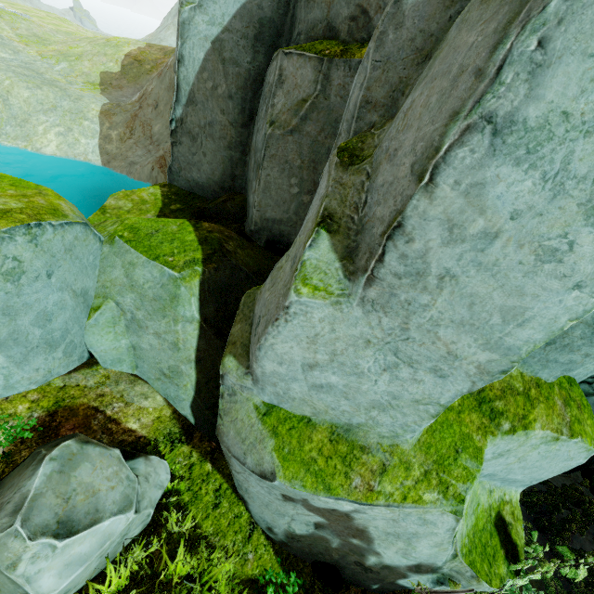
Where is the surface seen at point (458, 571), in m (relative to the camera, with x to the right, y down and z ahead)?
(1.81, 3.07, 3.33)

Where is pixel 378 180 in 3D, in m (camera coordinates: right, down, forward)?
(0.64, -0.91, 2.33)

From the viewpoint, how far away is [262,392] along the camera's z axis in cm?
349

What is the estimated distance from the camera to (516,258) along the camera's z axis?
6.42 ft

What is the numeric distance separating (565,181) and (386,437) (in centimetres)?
260

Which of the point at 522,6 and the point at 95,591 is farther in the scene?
the point at 95,591

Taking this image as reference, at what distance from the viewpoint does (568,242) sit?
6.00ft

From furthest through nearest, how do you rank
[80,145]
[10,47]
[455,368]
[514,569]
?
[10,47] > [80,145] > [514,569] > [455,368]

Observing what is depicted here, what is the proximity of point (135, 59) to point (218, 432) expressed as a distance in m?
42.1

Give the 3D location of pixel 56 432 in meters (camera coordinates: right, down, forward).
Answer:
(-2.90, 1.63, 3.58)

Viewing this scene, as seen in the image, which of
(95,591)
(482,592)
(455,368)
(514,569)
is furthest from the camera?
(482,592)

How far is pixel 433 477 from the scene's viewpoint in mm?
3008

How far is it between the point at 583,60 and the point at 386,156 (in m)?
1.08

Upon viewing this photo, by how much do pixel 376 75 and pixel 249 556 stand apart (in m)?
5.40

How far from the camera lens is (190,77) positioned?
654 cm

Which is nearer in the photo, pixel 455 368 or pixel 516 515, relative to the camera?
pixel 455 368

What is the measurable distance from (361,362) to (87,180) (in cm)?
2965

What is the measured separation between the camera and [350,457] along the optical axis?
3104 millimetres

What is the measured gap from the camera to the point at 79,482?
2613 mm

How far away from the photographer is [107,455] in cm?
294

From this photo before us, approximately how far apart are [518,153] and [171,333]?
4471 millimetres

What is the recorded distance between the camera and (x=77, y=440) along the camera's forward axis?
279cm

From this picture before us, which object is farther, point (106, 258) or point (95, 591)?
point (106, 258)
